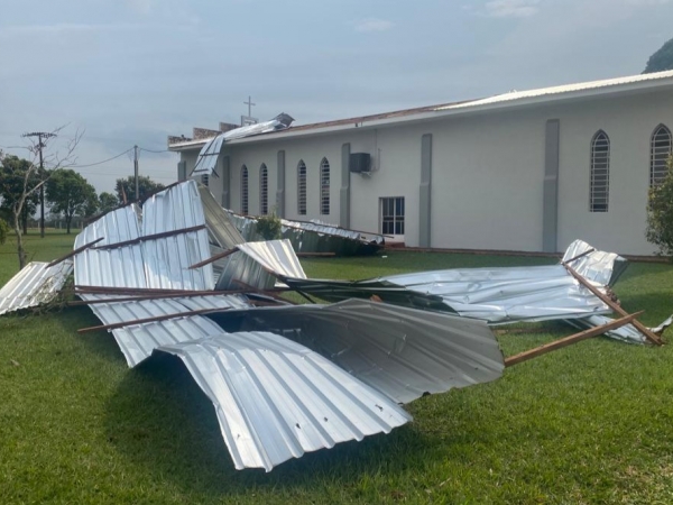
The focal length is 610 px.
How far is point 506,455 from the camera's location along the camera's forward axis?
3.78 meters

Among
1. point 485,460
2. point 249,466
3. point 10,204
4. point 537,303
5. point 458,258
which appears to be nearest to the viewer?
point 249,466

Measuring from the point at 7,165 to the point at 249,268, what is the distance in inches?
426

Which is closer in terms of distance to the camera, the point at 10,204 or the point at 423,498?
the point at 423,498

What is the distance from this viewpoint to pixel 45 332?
23.4 feet

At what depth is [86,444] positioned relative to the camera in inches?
153

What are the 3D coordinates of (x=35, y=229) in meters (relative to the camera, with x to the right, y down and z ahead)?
(-27.04, -2.07, 55.26)

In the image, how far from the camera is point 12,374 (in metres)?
5.46

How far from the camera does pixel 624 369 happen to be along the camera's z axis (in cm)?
560

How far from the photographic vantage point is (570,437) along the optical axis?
4.04 metres

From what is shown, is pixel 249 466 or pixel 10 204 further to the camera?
pixel 10 204

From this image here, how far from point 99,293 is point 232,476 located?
4.73 meters

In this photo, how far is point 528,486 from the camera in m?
3.40

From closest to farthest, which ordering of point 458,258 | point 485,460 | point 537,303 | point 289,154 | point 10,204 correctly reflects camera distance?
point 485,460, point 537,303, point 458,258, point 289,154, point 10,204

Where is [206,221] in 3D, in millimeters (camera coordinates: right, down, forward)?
(-1905, -454, 9030)

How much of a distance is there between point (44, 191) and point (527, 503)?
5066 cm

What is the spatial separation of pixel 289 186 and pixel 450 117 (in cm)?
816

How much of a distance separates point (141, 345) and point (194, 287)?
204 centimetres

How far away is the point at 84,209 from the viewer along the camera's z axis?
179 feet

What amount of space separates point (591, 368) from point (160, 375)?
389 centimetres

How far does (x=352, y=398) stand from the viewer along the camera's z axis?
372 centimetres

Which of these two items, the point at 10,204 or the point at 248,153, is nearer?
the point at 248,153

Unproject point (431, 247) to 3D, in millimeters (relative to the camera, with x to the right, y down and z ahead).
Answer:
(3217, -172, 20789)
